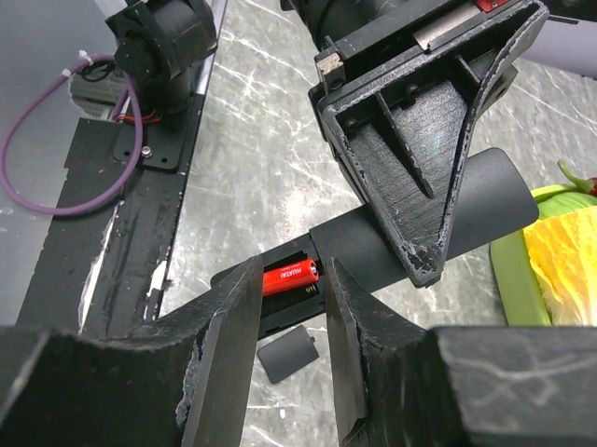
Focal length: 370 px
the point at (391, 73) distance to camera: 5.9 in
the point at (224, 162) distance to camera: 17.4 in
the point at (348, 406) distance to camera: 3.0 in
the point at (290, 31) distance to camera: 21.4 in
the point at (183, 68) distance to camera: 13.7 in
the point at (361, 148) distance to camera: 6.4 in
